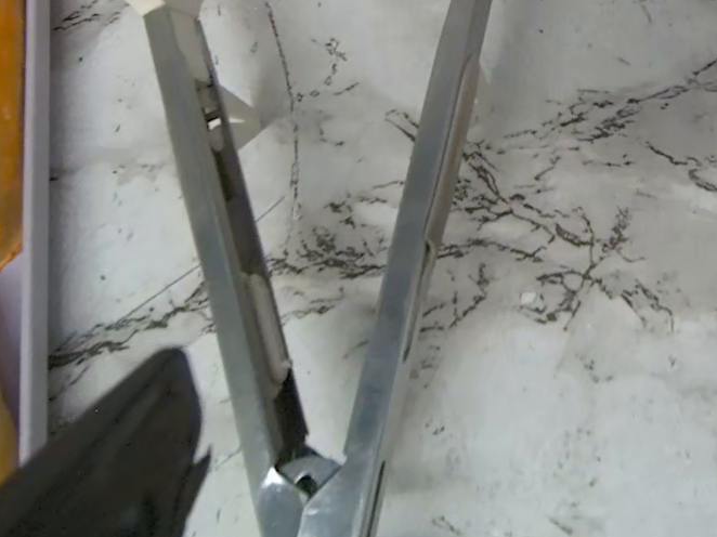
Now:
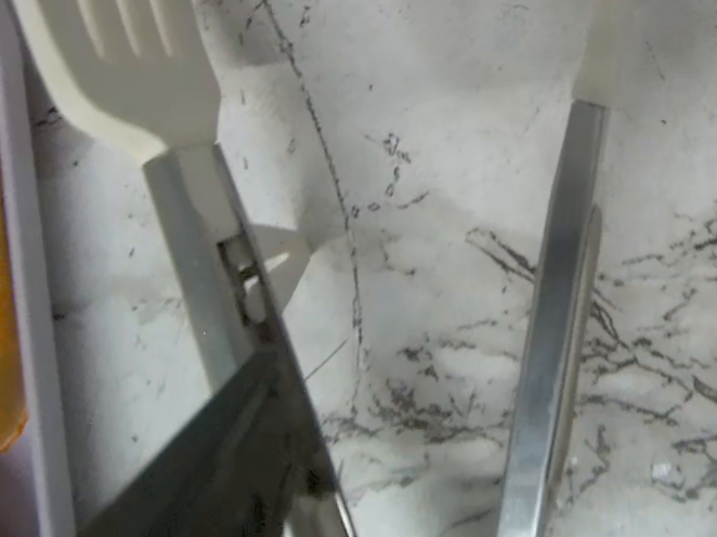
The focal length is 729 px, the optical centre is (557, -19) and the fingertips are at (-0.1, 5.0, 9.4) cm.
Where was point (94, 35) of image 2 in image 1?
out of view
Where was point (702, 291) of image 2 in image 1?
[565, 158]
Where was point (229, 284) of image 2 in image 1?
[200, 115]
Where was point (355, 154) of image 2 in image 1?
[303, 54]
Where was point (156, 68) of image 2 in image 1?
out of view
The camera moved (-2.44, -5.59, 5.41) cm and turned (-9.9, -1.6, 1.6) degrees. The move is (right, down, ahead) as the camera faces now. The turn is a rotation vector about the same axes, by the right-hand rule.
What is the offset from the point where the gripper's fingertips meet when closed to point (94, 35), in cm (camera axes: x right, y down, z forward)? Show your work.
In image 1: out of view, so can't triangulate
Estimated depth ≈ 14.4 cm
Right of the camera = (x - centre x) * depth / focal length = (94 - 557) * 14.4 / 729 = -9.1 cm
Down from the camera = (y - centre y) * depth / focal length = (35 - (-19)) * 14.4 / 729 = 1.1 cm
From the fingertips = (right, down, depth) - fingertips = (-9.1, 1.1, 14.4) - (-0.1, 5.0, 9.4) = (-9.0, -3.9, 5.0) cm
Between the fingers? no
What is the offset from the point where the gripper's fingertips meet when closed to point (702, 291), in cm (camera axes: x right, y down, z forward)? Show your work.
In image 1: (565, 158)
Lens distortion: small
Corrected for the turn = (565, 158) rotated by (9.9, 1.6, -1.6) degrees = (588, 28)
Shift in y = 28 - 291 = -263 px
Pixels from centre = 28 - (-19) = 47 px
Depth = (focal length * move down - pixels from centre * move ahead) / shift = (729 * (-5.59) - 47 * 5.41) / (-263) = (-4075.11 - 254.27) / (-263) = -4329.38 / (-263) = 16.5 cm
Right of the camera ≈ 3.3 cm
Down from the camera ≈ 6.6 cm
From the fingertips = (right, down, depth) - fingertips = (3.3, 6.6, 16.5) - (-0.1, 5.0, 9.4) = (3.4, 1.6, 7.1) cm
Between the fingers? no
